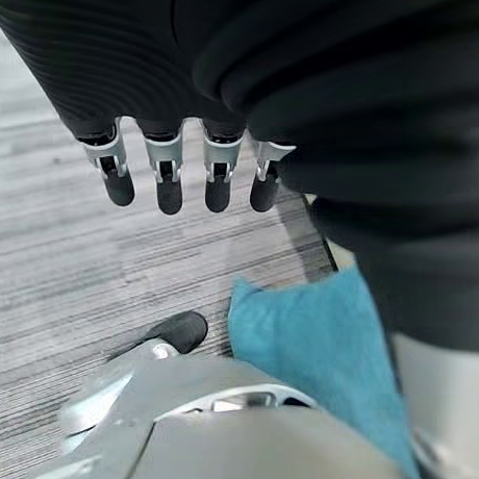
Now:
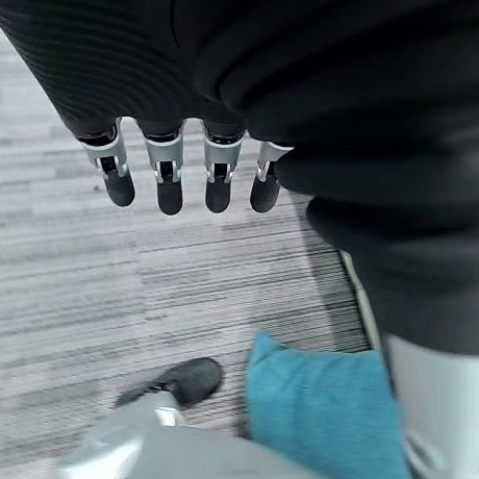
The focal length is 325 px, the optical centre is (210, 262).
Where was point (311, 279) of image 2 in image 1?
[281, 225]
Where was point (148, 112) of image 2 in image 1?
on the gripper
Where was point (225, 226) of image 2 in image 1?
[192, 185]
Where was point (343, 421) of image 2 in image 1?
[317, 334]
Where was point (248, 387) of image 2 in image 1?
[230, 329]
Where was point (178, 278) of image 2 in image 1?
[152, 240]
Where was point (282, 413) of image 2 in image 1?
[264, 343]
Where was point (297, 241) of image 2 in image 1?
hidden
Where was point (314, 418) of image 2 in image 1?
[292, 338]
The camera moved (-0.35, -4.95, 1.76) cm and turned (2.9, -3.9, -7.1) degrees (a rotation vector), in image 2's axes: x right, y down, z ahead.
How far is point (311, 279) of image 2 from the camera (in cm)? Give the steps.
Match in image 1: (281, 225)
Lens distortion: small
Corrected for the turn = (281, 225) rotated by (-2.9, 3.9, 7.1) degrees = (307, 252)
Shift in y = 252 - 279 = -27 px
Pixels from centre = 252 - 262 = -10 px
Depth = (focal length * move down - pixels from centre * move ahead) / shift = (325 * (-4.95) - (-10) * 1.76) / (-27) = (-1608.75 - (-17.6)) / (-27) = -1591.15 / (-27) = 58.9 cm
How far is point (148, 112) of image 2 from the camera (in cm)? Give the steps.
Match in image 1: it moves with the camera, so can't triangulate
Depth: about 9.8 cm
